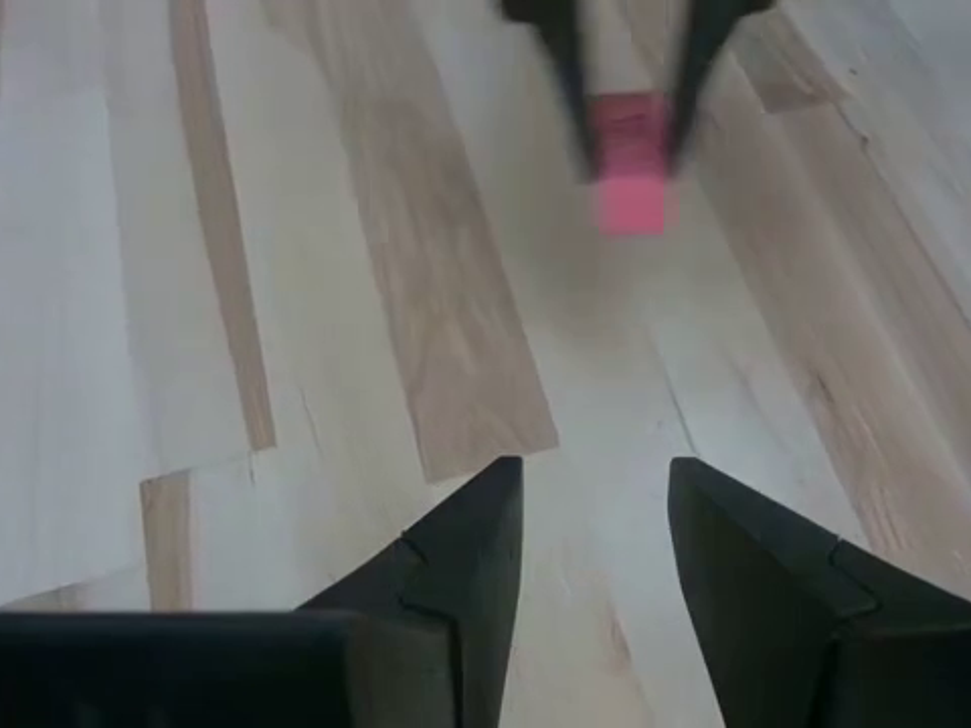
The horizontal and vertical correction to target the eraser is 1.5 cm right and 4.2 cm up.
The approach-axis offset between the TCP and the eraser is 9.2 cm.
